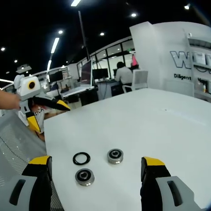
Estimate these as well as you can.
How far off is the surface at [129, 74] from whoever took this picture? 1.975 m, roughly.
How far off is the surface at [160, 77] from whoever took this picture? 1.956 m, roughly.
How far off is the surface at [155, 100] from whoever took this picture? 0.619 m, roughly.
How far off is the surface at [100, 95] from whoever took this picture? 2.142 m, roughly.
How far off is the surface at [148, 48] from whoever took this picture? 1.868 m, roughly.
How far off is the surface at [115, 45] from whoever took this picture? 3.191 m, roughly.
